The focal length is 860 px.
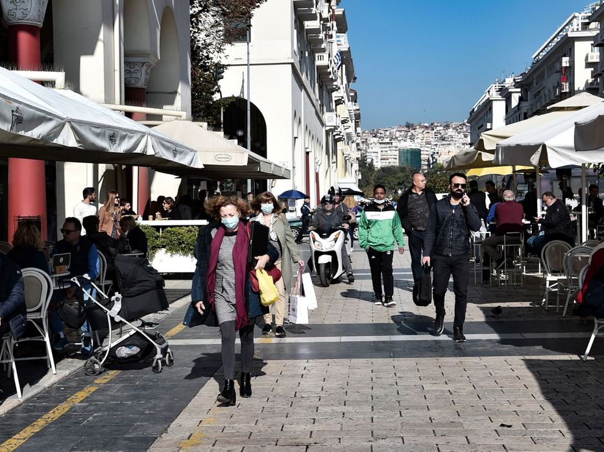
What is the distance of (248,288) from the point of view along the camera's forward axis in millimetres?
7011

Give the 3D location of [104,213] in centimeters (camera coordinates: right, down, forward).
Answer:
(-290, -19, 1259)

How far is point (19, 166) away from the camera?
13.6 m

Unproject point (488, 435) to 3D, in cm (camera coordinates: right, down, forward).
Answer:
(124, 139, 571)

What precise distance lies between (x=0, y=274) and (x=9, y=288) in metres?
0.14

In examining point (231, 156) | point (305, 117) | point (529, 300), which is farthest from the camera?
point (305, 117)

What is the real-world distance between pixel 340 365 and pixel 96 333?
2496 mm

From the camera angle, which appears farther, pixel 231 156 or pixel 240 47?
pixel 240 47

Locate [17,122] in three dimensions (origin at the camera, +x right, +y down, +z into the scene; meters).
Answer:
(-2.15, -0.79, 6.47)

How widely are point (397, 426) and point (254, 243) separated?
200 cm

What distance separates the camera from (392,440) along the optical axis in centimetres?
565

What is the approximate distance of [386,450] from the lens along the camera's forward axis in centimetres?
542

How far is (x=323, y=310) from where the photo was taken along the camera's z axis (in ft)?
41.3

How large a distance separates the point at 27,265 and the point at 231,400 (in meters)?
2.62

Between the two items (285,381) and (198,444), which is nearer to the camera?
(198,444)

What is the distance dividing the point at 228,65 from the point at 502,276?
28.6 metres

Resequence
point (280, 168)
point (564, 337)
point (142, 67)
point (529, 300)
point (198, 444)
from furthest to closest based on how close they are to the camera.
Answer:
point (280, 168)
point (142, 67)
point (529, 300)
point (564, 337)
point (198, 444)

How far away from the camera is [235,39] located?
132 feet

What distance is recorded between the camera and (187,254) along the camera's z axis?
665 inches

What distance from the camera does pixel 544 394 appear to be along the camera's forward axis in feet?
22.5

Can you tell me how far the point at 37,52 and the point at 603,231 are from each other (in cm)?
1327

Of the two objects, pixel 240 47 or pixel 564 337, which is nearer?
pixel 564 337

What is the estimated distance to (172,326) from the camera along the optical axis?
11.1 metres
